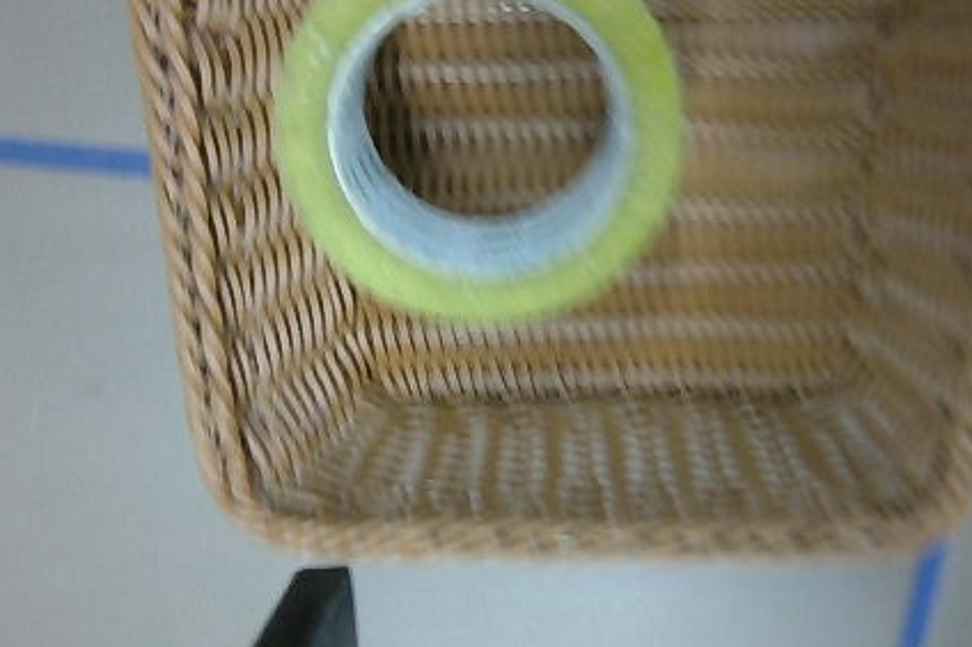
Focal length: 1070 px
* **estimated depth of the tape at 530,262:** 30.9 cm
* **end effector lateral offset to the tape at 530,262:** 3.5 cm left
